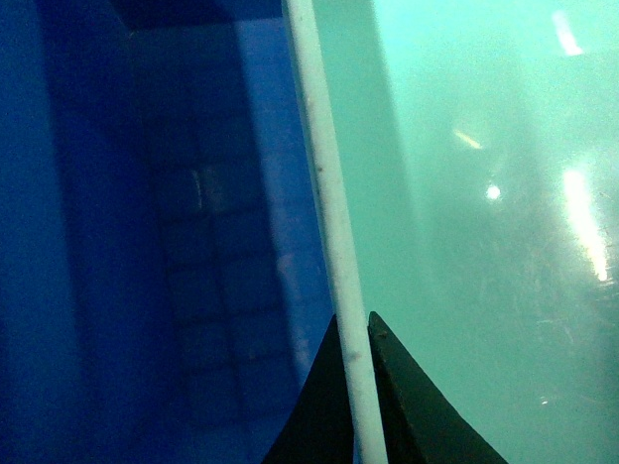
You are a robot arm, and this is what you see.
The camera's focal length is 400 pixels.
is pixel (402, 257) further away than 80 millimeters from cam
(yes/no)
yes
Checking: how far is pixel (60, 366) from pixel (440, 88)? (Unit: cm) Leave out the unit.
16.1
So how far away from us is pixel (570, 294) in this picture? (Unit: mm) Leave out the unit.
161
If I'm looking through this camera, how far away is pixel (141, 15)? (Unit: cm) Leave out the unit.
23.5
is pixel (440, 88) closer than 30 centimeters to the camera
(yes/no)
yes
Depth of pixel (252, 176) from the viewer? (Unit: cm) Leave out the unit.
23.3
